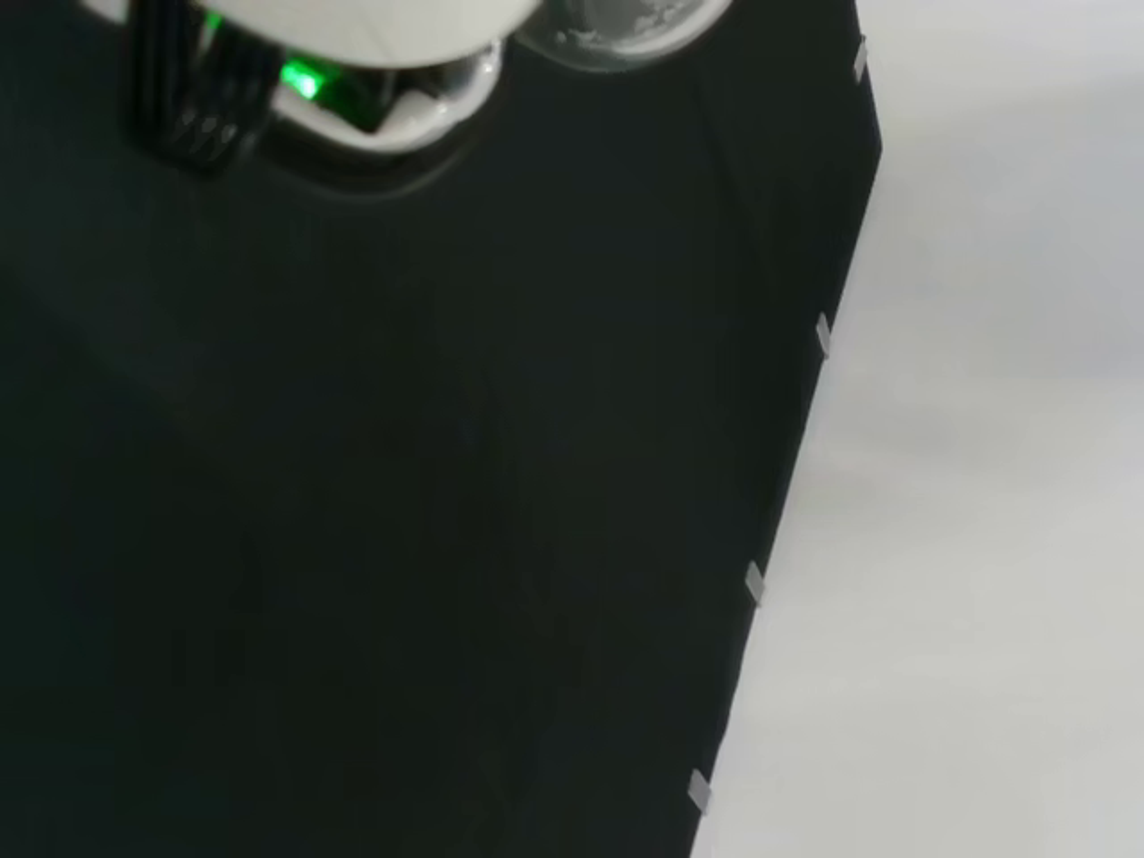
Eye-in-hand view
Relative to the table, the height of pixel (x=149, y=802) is 0.0 cm.
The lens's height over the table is 28.2 cm.
